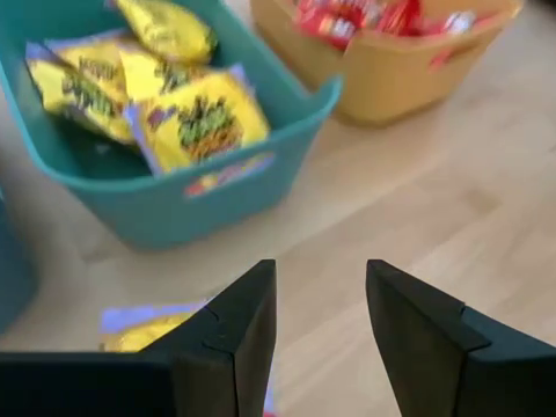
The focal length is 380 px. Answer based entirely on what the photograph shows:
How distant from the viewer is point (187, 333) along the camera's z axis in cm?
6.4

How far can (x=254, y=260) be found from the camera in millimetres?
222

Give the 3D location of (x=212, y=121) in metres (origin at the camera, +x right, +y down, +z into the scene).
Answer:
(-0.039, -0.052, 0.225)

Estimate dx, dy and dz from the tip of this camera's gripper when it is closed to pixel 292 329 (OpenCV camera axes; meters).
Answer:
(-0.005, 0.045, 0.094)

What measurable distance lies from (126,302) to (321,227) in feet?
0.398

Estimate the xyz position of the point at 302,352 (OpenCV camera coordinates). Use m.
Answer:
(0.013, 0.076, 0.196)

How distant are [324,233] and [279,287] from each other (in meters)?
0.047

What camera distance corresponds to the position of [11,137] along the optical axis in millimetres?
252

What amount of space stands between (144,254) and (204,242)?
0.034 metres

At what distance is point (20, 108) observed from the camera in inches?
6.39

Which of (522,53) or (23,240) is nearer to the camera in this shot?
(23,240)

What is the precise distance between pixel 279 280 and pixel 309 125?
3.68 inches

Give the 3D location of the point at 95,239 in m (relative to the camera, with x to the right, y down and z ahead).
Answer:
(-0.105, 0.018, 0.218)

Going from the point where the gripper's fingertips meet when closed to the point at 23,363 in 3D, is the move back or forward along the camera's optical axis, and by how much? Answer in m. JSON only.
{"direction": "back", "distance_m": 0.075}

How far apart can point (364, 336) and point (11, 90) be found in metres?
0.208

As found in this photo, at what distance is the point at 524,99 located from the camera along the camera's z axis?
1.109 ft

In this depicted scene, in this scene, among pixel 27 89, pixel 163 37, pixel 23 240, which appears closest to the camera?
pixel 27 89

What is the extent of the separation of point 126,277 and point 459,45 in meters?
0.241

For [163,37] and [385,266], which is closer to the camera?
[385,266]

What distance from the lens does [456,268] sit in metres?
0.235

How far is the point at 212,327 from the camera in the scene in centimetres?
6.6

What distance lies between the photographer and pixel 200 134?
8.67 inches

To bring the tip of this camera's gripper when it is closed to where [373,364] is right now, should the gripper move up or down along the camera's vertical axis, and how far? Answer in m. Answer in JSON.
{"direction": "down", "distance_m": 0.063}

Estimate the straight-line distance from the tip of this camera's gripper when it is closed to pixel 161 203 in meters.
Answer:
0.081

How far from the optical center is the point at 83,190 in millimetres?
142

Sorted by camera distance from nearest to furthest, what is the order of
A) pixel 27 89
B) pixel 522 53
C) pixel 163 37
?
pixel 27 89, pixel 163 37, pixel 522 53

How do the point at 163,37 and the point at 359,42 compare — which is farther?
the point at 163,37
